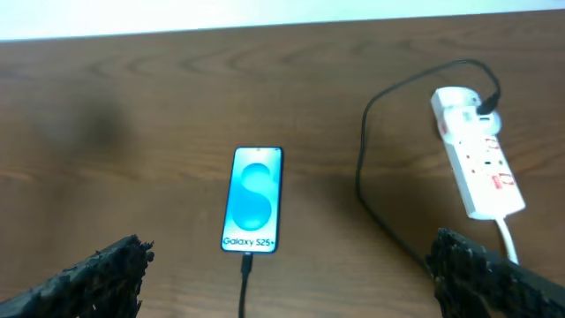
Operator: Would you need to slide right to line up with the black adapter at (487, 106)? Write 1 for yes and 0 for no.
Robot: 1
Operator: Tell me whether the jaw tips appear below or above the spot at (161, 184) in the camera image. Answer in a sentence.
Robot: The jaw tips appear below the spot at (161, 184) in the camera image.
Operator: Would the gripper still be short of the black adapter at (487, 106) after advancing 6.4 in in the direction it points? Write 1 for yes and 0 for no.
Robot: 1
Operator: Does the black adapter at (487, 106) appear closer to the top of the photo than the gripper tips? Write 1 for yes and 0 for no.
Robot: 1.
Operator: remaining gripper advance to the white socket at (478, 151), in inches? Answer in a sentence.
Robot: Counting only the direction the gripper points, the white socket at (478, 151) is ahead of the jaw tips by 11.5 in.
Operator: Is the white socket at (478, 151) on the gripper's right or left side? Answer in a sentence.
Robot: Relative to the gripper, the white socket at (478, 151) is on the right.
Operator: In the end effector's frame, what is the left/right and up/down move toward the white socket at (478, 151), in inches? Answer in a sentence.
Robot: The sideways and vertical offset from the gripper's axis to the white socket at (478, 151) is 10.7 in to the right and 3.3 in down.
